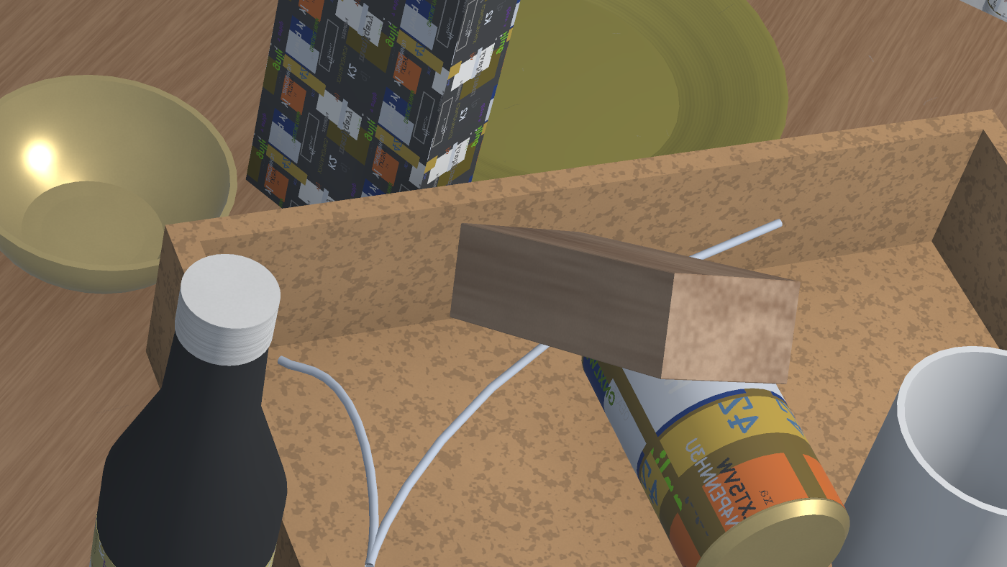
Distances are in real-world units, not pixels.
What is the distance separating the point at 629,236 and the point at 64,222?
0.779 ft

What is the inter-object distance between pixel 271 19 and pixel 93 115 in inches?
5.21

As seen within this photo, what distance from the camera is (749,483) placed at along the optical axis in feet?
3.25

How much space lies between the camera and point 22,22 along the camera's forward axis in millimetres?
1182

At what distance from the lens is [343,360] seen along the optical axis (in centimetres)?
108.0

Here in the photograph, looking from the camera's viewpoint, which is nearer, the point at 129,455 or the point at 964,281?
the point at 129,455

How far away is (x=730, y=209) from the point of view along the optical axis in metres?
1.12

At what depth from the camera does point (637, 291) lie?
3.028ft

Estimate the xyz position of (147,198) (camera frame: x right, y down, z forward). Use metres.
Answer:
(-0.151, -0.036, 1.116)

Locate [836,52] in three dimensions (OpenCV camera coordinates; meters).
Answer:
(0.163, -0.113, 1.282)

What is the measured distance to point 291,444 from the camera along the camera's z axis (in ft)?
3.43

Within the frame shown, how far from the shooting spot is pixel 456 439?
3.488 ft

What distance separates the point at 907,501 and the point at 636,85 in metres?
0.31

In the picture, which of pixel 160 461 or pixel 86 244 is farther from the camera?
pixel 86 244

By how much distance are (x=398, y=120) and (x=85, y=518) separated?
201mm

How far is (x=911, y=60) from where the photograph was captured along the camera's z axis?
128.9 centimetres

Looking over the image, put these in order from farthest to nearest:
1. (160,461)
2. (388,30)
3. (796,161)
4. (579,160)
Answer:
(579,160) > (796,161) > (388,30) > (160,461)
